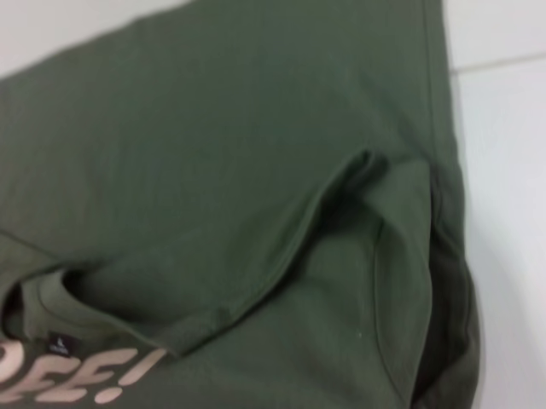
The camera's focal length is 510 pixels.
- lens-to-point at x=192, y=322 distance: 30.6 cm
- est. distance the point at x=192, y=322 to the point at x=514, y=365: 17.2 cm
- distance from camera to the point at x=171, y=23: 49.2 cm
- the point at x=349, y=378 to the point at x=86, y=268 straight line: 21.3 cm
